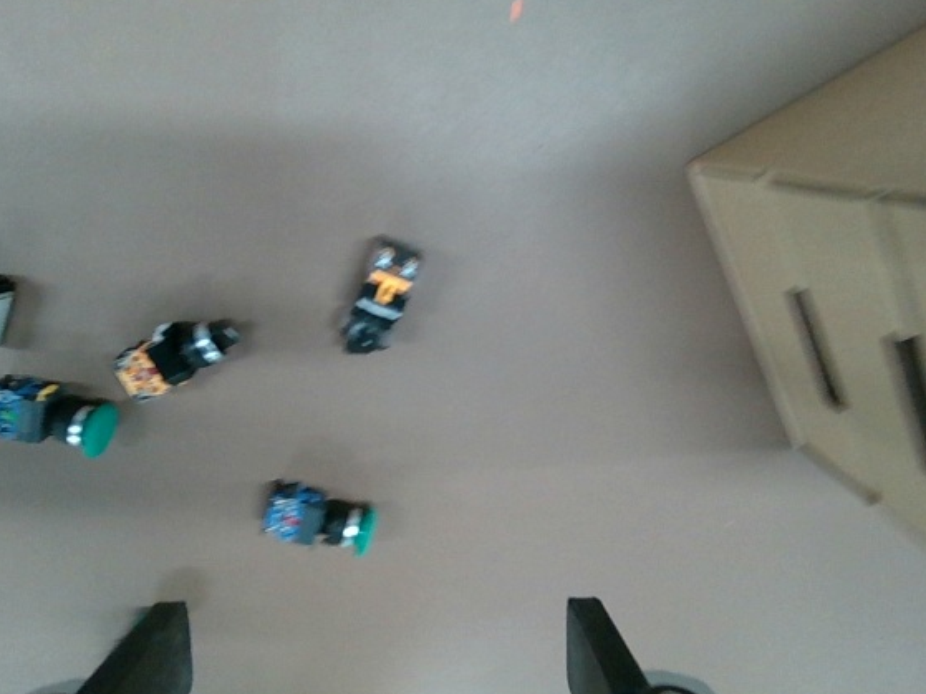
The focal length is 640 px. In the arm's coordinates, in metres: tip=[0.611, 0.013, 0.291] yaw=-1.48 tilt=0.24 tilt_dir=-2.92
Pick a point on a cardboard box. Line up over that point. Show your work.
Cardboard box: at (850, 308)
Going straight down, the gripper lands at: (385, 326)
Offset right in the picture: about 0.233 m
Offset up in the picture: about 0.033 m
Picture right, in the arm's axes = (cos(yaw), sin(yaw)) = (cos(-1.48), sin(-1.48)) = (0.091, -0.996)
Picture up, in the arm's axes = (-sin(yaw), cos(yaw)) = (0.996, 0.091)
Move = offset right * picture right + offset up * picture up = 0.233 * (0.091, -0.996) + 0.033 * (0.996, 0.091) = (0.054, -0.229) m
Goal = tip + move = (0.611, 0.013) + (0.054, -0.229) = (0.665, -0.216) m
Distance to move = sqrt(0.054^2 + (-0.229)^2) = 0.235 m
Lined up already (within 0.02 m)? 0.235 >= 0.02, so no
